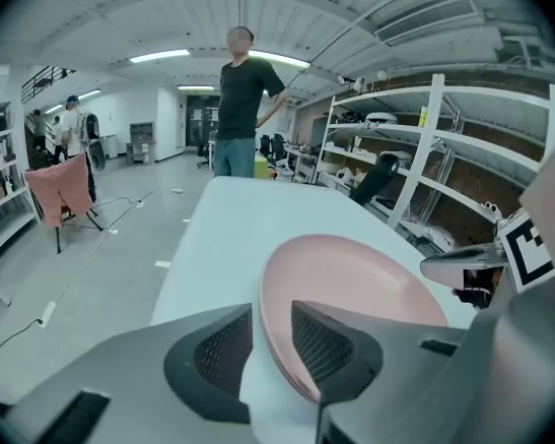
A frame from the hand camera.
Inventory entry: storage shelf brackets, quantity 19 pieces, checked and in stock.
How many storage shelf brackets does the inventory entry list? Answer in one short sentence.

The entry lists 19 pieces.

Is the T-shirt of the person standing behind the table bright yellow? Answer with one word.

No

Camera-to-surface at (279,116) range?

The camera is 18.2 feet from the surface at (279,116).

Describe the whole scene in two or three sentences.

A gripper is in front of a pale table in a large indoor workspace with white walls and ceiling lights. A person in a dark T-shirt and jeans stands at the far end of the table, with white shelves on the right. On the left there is a pink cloth-like item on a stand, and more people are in the background.

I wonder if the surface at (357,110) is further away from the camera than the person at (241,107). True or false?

True.

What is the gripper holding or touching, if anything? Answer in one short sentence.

The gripper's jaws are at the edge of a pink plate, though it's hard to tell whether they are touching it.

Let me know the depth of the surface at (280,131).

Roughly 19.2 feet.

